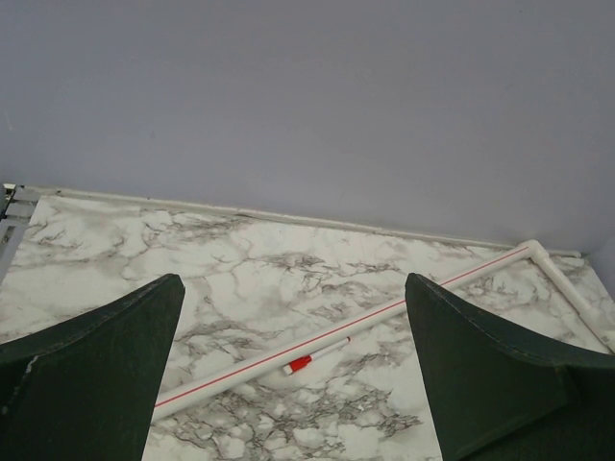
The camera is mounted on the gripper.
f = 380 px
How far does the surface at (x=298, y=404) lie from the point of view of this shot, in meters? Approximately 0.483 meters.
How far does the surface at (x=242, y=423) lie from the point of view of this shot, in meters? Approximately 0.450 meters.
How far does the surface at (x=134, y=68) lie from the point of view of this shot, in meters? Approximately 0.435 meters.
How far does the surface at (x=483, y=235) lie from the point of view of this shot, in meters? Approximately 0.780 meters.
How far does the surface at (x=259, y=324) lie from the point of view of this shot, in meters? Approximately 0.532 meters.
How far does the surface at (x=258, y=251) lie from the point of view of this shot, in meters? Approximately 0.606 meters.
